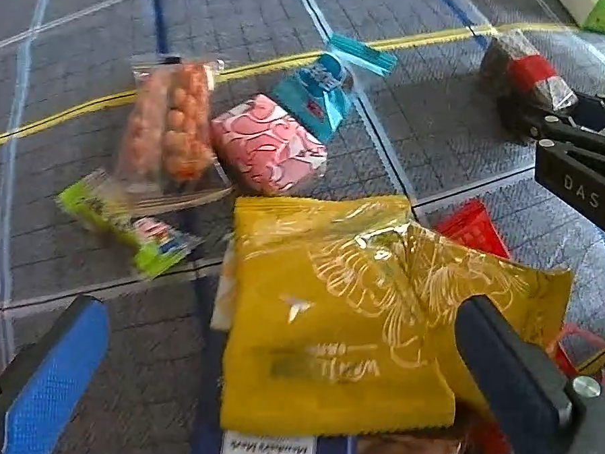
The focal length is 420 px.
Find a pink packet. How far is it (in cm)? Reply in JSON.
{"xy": [267, 142], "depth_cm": 18.0}
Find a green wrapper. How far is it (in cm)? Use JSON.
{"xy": [125, 223], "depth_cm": 16.9}
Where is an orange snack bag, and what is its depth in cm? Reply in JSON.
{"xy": [173, 126], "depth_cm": 19.0}
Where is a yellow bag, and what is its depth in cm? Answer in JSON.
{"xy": [337, 329], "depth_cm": 12.2}
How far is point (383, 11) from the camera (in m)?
0.27
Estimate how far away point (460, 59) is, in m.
0.24
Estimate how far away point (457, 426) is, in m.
0.13
